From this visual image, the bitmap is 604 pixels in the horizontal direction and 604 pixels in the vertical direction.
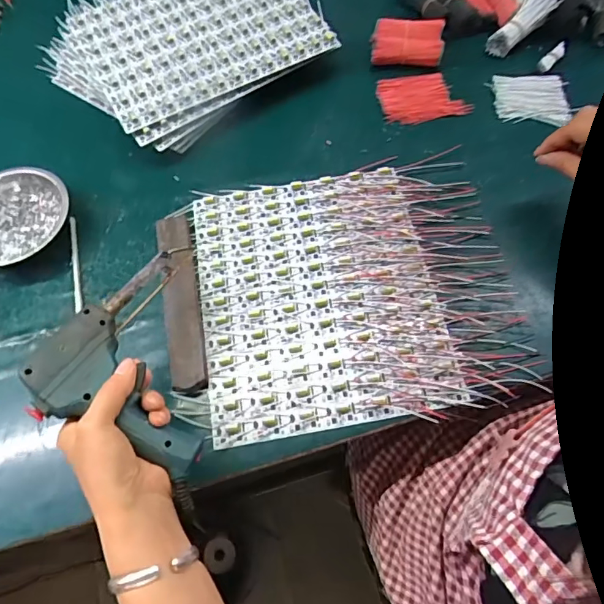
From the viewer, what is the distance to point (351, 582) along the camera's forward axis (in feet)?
3.392

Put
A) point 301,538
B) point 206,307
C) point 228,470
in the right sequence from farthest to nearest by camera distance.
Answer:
1. point 301,538
2. point 206,307
3. point 228,470

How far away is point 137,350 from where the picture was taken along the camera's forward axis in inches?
19.40

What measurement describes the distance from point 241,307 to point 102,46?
1.333 ft

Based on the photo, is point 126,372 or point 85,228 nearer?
point 126,372

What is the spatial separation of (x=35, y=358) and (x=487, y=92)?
598 millimetres

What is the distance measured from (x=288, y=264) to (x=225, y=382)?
0.144 meters

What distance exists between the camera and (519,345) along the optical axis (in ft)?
1.570

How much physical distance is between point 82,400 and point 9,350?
0.189m

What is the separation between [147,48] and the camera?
61.7 centimetres

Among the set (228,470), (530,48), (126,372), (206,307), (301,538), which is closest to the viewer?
(126,372)

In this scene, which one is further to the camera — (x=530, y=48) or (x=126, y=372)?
(x=530, y=48)

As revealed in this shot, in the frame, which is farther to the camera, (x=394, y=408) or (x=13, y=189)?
(x=13, y=189)

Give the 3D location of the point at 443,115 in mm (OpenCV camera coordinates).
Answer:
(179, -235, 613)

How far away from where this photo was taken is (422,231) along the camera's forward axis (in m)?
0.536

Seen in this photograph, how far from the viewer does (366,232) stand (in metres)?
0.538

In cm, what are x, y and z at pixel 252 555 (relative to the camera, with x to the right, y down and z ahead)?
(-10.4, 52.6, 100.8)

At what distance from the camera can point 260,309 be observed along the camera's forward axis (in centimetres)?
50.7

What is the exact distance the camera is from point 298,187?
22.54 inches

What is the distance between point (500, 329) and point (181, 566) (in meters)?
0.355

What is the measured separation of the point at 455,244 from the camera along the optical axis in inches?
20.91

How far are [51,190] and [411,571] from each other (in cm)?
58.2

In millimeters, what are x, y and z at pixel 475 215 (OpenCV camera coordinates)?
(196, -97, 548)
